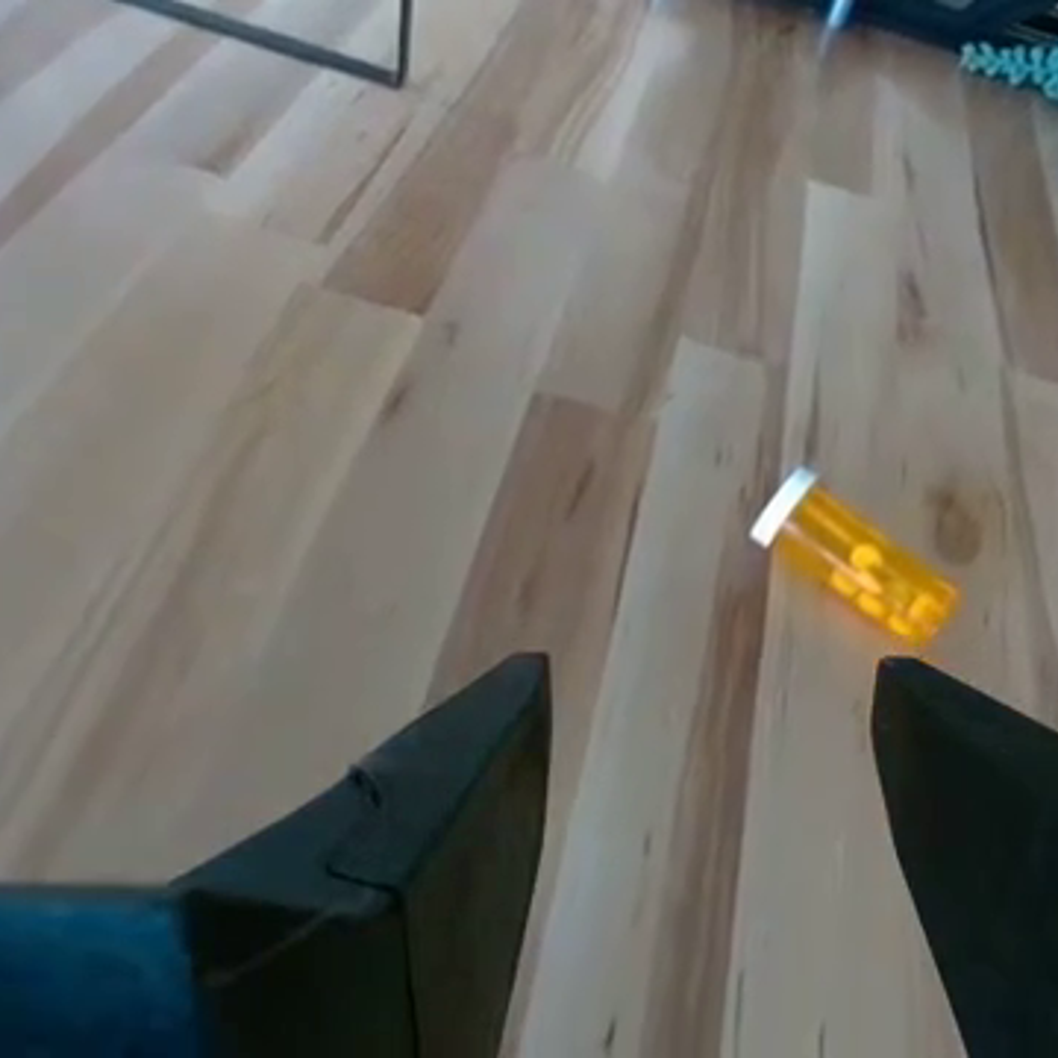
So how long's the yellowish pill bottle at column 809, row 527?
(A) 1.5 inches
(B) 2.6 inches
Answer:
B
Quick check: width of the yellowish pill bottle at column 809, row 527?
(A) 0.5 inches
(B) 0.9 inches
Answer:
B
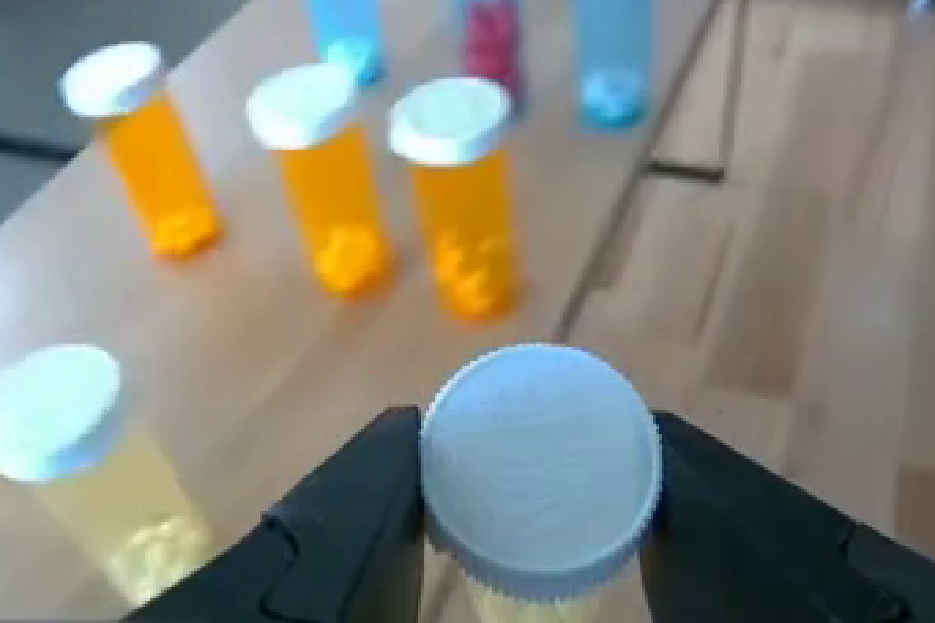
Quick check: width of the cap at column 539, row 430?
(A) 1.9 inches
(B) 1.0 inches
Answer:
B
